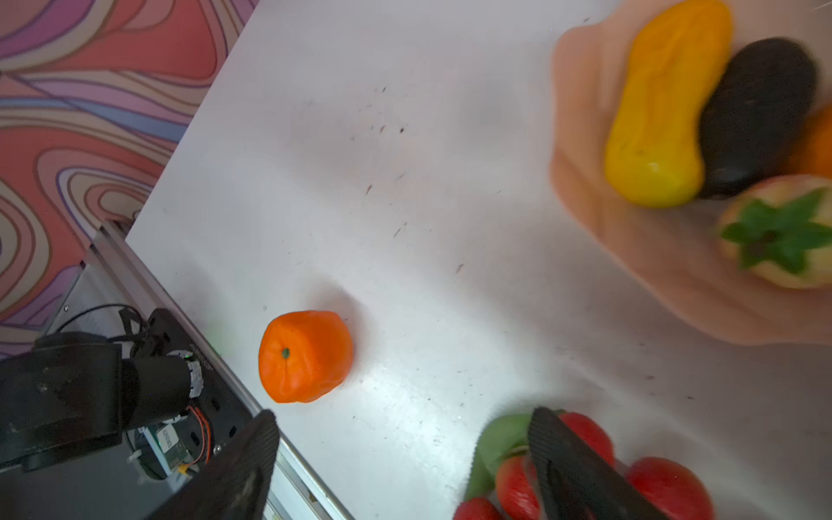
If this photo were printed on thin paper and held up to a light, would the yellow elongated fruit near (680, 55) look to the right or left of the small orange near (307, 342) when seen from the front?
Right.

Counting pixel rows from the top of the image, which of the yellow elongated fruit near (680, 55) or the small orange near (307, 342) has the higher row index?
The small orange.

To avoid crossing, the arm entering from the image's left edge should take which object, the small orange near (307, 342) or the yellow elongated fruit near (680, 55)?
The small orange.

If the picture were flipped upside down, would the yellow elongated fruit near (680, 55) be below the small orange near (307, 342)?
Yes.

